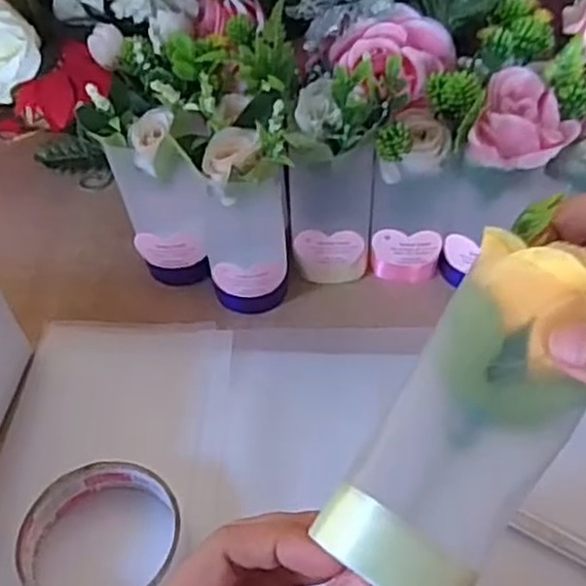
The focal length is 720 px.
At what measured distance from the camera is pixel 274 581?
0.899 ft

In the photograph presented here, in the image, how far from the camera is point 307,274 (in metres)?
0.508

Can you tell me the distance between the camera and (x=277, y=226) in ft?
1.524

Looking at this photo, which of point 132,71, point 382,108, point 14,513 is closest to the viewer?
point 14,513

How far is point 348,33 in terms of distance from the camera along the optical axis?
452 millimetres

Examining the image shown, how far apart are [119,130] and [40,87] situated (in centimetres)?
13.5

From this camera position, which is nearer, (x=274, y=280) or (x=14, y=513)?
(x=14, y=513)

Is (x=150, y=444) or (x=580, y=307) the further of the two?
(x=150, y=444)

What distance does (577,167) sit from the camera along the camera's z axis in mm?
436

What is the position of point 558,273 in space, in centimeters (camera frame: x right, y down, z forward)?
(8.8, -0.7, 23.8)

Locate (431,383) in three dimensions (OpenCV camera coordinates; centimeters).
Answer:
(4.6, 3.0, 24.0)

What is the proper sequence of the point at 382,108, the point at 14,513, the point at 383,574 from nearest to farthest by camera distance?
the point at 383,574 < the point at 14,513 < the point at 382,108

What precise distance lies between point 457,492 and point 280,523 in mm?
61

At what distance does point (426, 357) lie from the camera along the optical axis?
242 mm

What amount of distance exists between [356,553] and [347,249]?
289 mm

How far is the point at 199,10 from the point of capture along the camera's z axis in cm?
48.8

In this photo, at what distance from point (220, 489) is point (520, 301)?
230 millimetres

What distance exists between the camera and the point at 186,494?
1.313ft

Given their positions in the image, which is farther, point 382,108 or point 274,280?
point 274,280

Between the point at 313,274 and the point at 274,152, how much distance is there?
124 millimetres

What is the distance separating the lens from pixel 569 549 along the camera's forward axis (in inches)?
14.54

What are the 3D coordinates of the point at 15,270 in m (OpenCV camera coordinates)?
(-0.202, -0.017, 0.526)

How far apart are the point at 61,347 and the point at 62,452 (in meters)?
0.075
